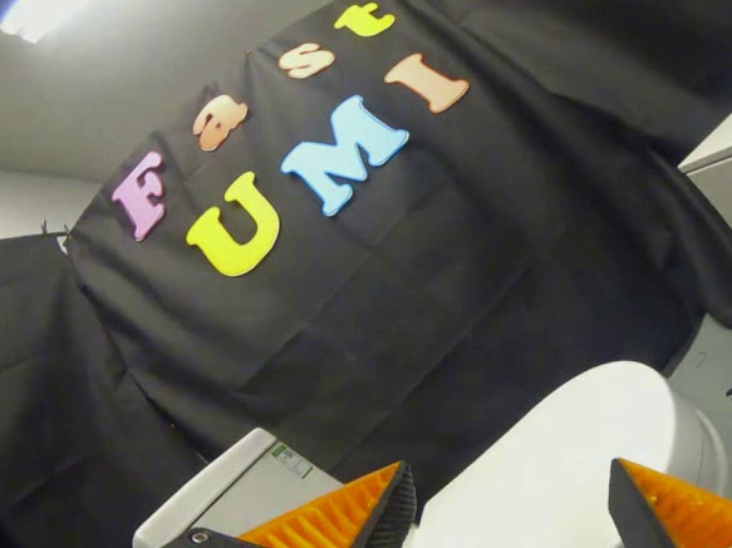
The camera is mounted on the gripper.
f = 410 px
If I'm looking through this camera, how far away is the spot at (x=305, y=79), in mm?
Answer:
1298 millimeters
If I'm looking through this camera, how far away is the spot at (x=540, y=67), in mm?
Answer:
880 millimeters
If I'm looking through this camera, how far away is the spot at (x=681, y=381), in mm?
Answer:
680 millimeters
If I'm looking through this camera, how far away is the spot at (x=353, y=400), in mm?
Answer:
1062 millimeters
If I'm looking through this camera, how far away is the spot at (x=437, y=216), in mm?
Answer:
1067 millimeters
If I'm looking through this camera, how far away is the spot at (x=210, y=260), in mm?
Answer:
1259 millimeters
